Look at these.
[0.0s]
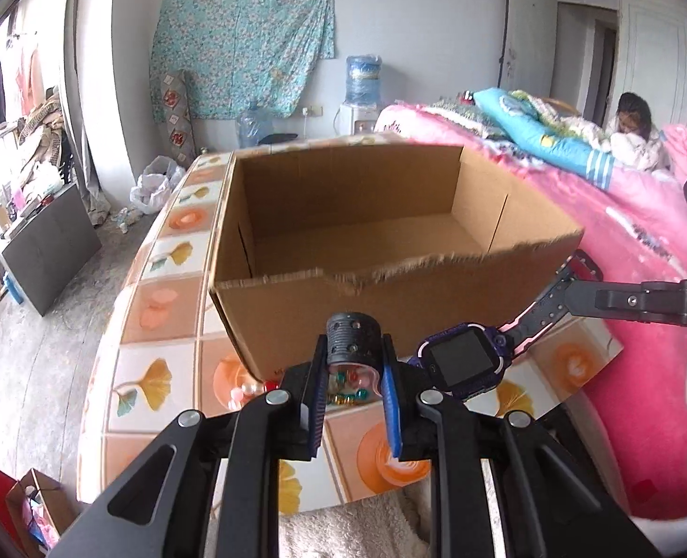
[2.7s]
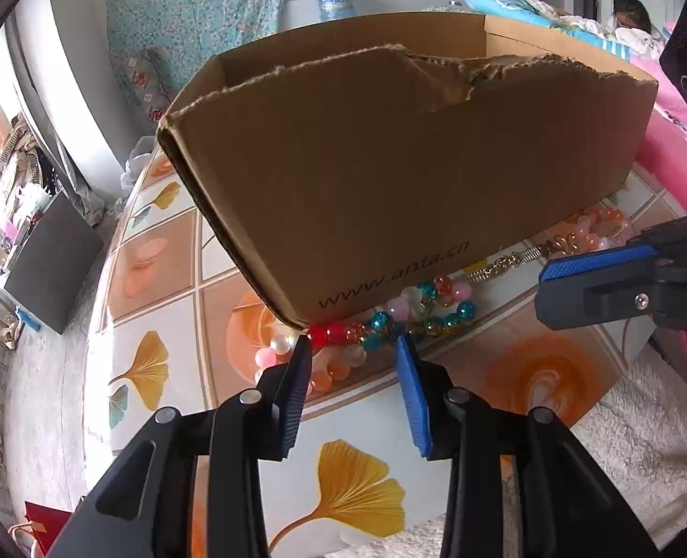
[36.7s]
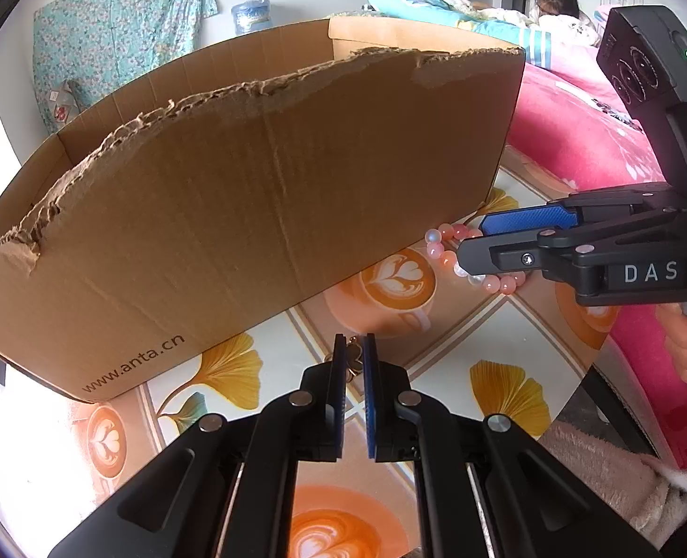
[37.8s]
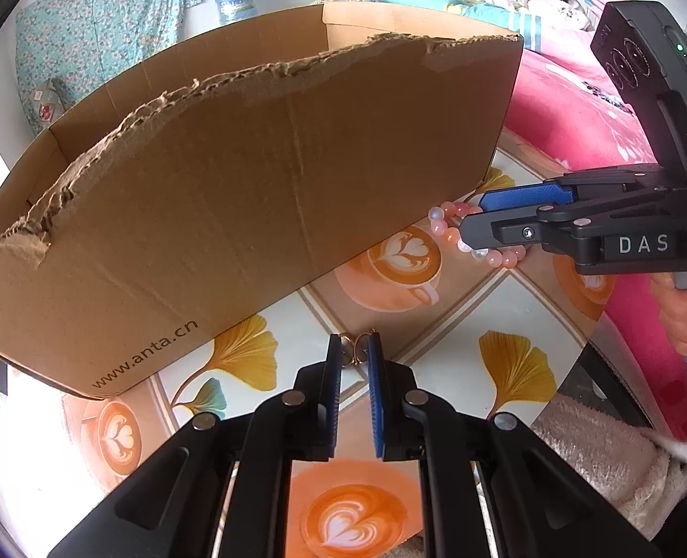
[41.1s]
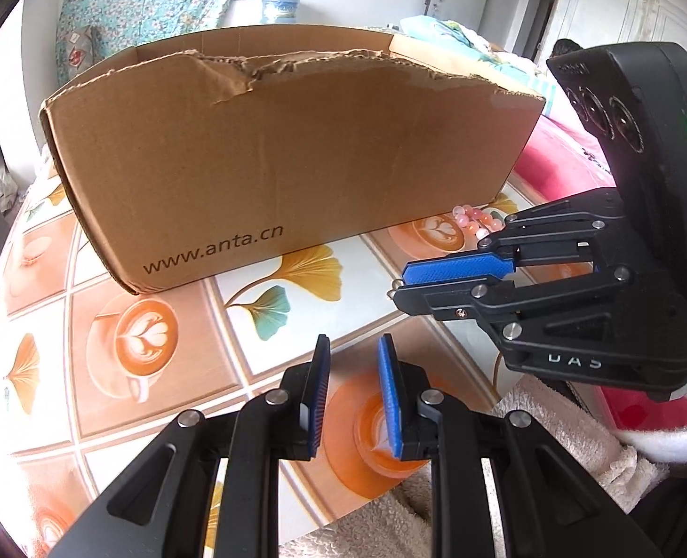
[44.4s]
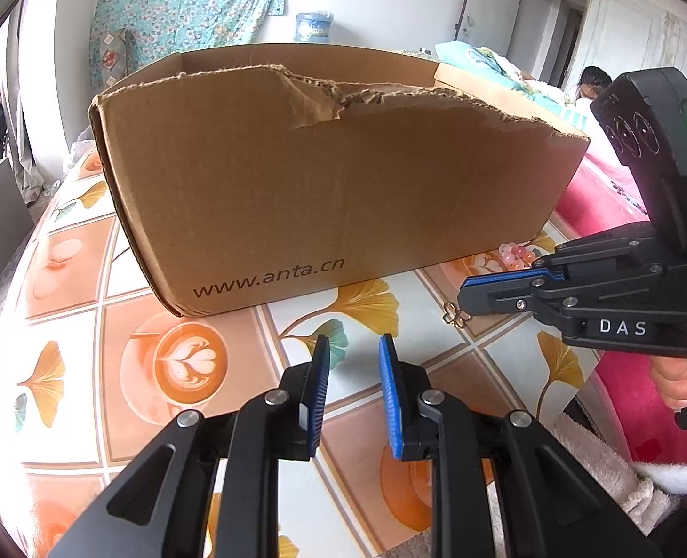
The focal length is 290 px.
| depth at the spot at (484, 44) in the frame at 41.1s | 682 mm |
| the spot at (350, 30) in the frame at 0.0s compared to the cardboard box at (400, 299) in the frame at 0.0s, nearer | The cardboard box at (400, 299) in the frame at 0.0s |
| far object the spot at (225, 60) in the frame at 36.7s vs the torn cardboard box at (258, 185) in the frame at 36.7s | The spot at (225, 60) in the frame at 36.7s |
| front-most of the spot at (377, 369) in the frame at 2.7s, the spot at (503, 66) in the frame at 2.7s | The spot at (503, 66) in the frame at 2.7s |
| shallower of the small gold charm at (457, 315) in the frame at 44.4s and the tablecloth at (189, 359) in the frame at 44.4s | The tablecloth |
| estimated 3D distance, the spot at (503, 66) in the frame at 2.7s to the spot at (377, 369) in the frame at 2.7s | 131 mm |
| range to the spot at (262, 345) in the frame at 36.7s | 137 mm |
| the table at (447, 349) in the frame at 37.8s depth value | 127 mm |
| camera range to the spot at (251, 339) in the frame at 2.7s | 149 mm |
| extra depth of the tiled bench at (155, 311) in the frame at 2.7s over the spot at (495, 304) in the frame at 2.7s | 35 mm |
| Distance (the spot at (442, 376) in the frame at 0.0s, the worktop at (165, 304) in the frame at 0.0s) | 290 mm |
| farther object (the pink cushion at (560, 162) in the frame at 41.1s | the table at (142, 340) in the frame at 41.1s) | The pink cushion |
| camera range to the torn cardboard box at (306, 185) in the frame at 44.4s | 104 mm |
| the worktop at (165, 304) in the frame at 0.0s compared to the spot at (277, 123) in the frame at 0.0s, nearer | The worktop at (165, 304) in the frame at 0.0s |
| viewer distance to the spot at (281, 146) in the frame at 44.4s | 87 mm |
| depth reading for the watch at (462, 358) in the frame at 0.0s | 149 mm |
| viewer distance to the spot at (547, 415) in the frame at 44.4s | 120 mm |
